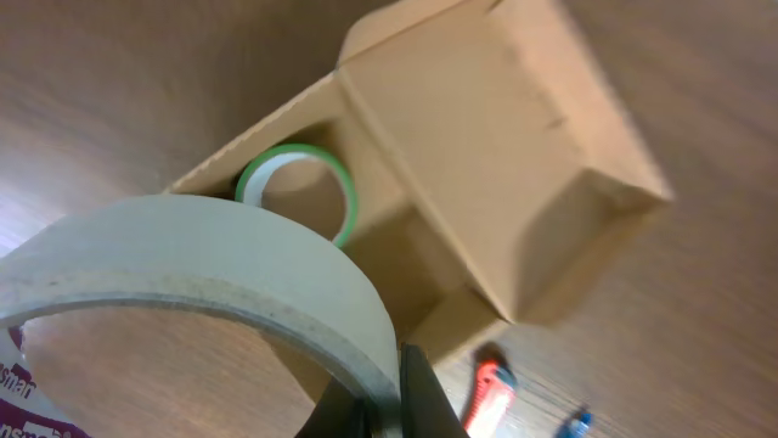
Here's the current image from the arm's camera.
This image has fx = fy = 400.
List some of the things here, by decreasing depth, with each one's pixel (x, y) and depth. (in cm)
- green tape roll: [253, 181], 30.0 cm
- open cardboard box: [496, 172], 26.4 cm

